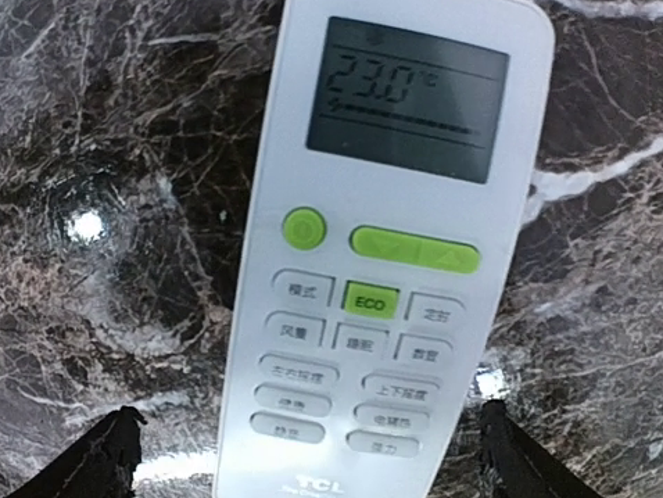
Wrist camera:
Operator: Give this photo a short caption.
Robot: White remote on dark marbled surface
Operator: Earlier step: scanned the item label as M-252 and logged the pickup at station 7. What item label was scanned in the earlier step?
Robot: The scanned item label was M-252.
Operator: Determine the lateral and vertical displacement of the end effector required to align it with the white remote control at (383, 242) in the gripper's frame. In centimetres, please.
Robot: Right by 1.5 centimetres / up by 4.0 centimetres
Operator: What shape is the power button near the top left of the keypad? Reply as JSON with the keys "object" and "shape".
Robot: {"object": "power button", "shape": "round"}
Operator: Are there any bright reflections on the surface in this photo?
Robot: Yes, bright spots of light reflect off the glossy surface on both sides and near the bottom.
